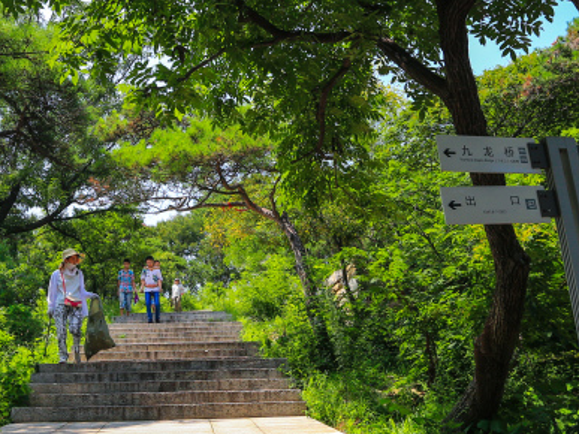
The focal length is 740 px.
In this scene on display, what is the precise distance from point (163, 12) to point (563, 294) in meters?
5.33

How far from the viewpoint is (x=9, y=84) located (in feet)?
26.6

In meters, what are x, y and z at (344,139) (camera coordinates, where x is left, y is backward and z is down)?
(-0.62, -8.62, -0.91)

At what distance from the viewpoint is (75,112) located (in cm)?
1015

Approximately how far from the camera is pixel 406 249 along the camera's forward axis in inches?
401

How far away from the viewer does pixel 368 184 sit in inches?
353

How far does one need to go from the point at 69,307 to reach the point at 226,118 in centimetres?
475

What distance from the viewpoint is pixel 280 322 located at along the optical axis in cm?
1453

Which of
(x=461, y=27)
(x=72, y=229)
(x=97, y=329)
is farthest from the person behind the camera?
(x=72, y=229)

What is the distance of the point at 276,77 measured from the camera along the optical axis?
766 cm

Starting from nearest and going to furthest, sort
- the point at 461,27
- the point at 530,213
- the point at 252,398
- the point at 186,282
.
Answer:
1. the point at 530,213
2. the point at 461,27
3. the point at 252,398
4. the point at 186,282

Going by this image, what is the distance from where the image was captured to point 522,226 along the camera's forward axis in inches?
370

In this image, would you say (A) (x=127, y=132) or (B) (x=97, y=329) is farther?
(A) (x=127, y=132)

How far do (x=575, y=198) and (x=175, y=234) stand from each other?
32003 mm

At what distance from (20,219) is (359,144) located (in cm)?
1693

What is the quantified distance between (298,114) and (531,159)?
307 centimetres

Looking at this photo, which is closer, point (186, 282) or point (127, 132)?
point (127, 132)

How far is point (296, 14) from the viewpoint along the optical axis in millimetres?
7507

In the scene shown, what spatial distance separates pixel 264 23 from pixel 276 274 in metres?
12.7

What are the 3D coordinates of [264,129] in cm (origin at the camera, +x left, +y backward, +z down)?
(31, -851, -103)

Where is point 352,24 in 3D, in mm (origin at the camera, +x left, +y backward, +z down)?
(-574, -6955, -1822)

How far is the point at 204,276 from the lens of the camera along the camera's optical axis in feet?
154

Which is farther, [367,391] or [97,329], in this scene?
[97,329]
